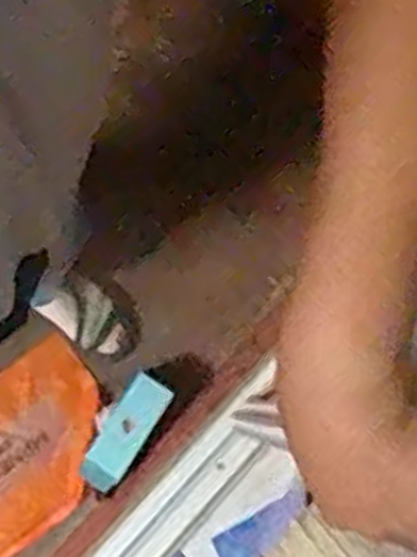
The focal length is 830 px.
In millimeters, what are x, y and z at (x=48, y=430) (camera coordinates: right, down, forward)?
(-242, 227, 1291)

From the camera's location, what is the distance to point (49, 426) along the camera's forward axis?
1291 millimetres

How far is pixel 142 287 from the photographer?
1.316m

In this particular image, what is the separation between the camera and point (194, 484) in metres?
1.133

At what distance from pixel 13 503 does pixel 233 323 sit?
0.421 metres

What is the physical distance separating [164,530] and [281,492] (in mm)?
169

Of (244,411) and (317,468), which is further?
(244,411)

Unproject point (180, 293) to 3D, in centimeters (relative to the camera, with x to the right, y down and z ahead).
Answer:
(-4.4, 2.2, 132.2)

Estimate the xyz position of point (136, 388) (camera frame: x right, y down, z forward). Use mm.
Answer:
(-106, 160, 1254)

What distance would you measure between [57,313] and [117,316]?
0.298ft

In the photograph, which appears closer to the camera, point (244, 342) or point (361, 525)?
point (361, 525)

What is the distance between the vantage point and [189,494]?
1.133 m

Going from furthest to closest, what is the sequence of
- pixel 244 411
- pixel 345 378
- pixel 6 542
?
pixel 6 542 > pixel 244 411 > pixel 345 378

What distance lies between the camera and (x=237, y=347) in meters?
1.306

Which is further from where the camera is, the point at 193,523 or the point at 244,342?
the point at 244,342

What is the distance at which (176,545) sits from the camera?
1.112 meters

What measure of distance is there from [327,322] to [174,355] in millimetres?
949

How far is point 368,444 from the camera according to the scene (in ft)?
1.111

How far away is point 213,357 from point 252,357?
0.201ft

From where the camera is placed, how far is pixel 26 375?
51.10 inches

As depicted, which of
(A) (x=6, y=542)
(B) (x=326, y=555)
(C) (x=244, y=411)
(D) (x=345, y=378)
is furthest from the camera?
(A) (x=6, y=542)

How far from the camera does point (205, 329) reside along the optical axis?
1311 millimetres

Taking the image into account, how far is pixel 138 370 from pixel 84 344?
0.312 feet
